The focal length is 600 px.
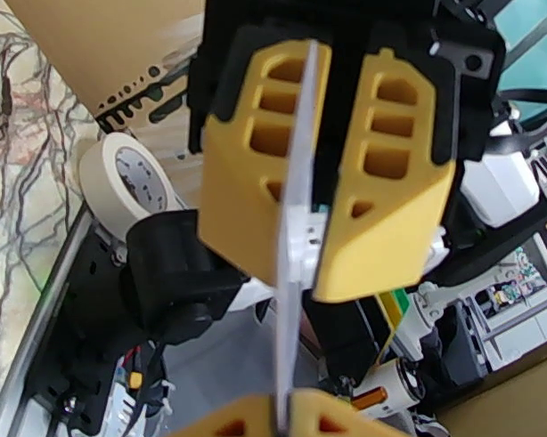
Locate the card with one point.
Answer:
(296, 222)

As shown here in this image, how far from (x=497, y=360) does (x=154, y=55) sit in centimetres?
397.2

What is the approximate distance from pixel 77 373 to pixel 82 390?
0.014 metres

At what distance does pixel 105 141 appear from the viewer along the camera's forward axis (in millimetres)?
583

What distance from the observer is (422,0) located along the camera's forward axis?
0.175 metres

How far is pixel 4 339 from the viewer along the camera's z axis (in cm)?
39.0

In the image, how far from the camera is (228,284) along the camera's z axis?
41.1 centimetres

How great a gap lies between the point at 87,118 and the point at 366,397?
1.733ft

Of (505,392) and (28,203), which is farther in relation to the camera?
(505,392)

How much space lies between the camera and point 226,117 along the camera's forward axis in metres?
0.136

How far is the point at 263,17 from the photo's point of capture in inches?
6.72

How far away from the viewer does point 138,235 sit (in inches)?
16.20

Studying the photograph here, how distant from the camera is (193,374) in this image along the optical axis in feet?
1.955

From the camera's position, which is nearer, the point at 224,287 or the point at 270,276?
the point at 270,276

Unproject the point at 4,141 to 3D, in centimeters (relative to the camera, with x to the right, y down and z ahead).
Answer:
(-23.9, -6.1, 48.9)

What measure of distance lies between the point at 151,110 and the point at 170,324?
36.9 cm

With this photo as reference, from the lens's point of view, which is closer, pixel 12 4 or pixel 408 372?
pixel 12 4

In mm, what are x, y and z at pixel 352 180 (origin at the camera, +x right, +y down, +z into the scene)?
(17, -8, 126)
